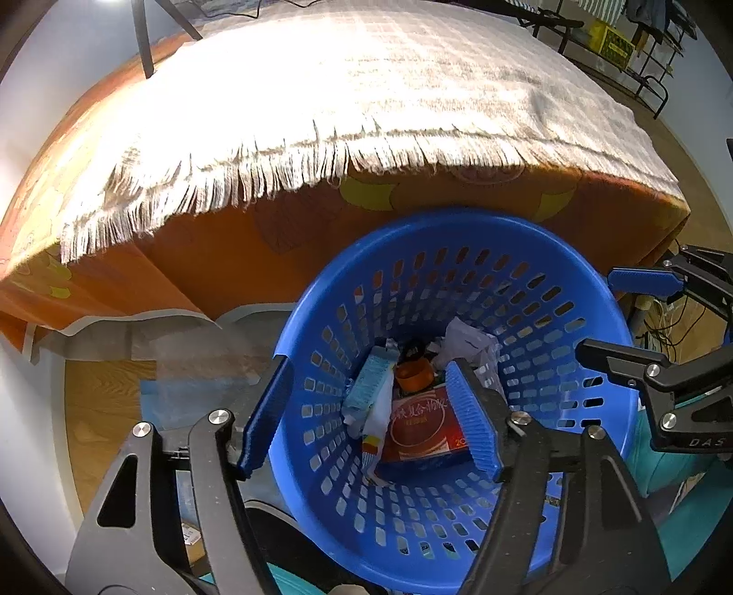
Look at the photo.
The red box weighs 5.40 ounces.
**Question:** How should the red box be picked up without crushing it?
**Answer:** Grip its sides gently

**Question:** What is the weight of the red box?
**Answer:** The red box weighs 5.40 ounces.

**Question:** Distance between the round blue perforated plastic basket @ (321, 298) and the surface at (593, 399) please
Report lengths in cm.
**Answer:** 23.2 cm

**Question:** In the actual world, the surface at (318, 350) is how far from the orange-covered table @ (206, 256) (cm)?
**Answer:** 10.0 cm

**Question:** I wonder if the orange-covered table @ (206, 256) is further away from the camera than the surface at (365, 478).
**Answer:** no

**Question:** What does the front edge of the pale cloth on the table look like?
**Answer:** Fringed with loose threads

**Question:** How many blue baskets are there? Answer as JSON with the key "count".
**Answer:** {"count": 1}

